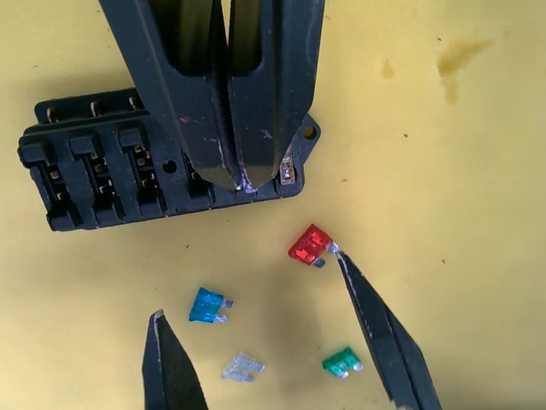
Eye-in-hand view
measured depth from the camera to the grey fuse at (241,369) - 187 mm
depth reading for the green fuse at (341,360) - 183 mm
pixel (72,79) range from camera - 126 mm
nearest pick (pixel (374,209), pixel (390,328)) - pixel (390,328)
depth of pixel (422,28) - 123 mm
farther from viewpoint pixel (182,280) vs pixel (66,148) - pixel (182,280)
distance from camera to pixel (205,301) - 164 mm
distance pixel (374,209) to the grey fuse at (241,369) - 117 mm
